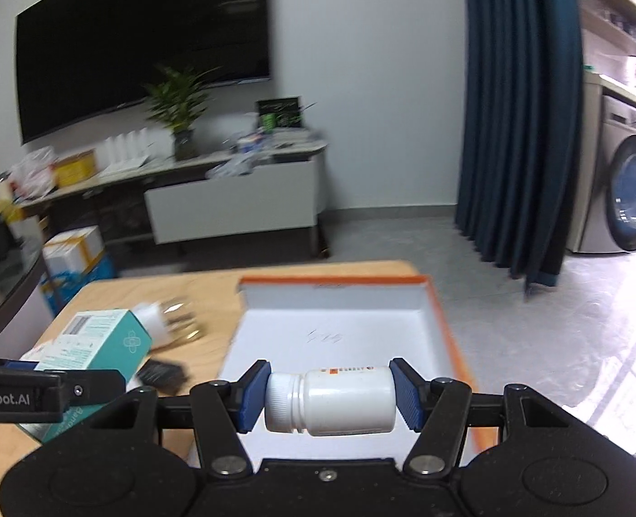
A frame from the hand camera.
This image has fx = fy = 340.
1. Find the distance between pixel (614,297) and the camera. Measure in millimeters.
Pixel (614,297) sits 1011 millimeters from the camera.
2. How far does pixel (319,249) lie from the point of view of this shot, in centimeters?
The camera is separated from pixel (319,249) by 141.5 centimeters.
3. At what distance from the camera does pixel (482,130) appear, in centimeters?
From the lens, pixel (482,130) is about 123.9 centimeters away.
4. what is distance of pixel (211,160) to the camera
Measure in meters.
The estimated depth of pixel (211,160) from the camera is 1.204 meters.
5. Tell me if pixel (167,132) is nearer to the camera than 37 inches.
No.
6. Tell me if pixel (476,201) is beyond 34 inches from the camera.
Yes.
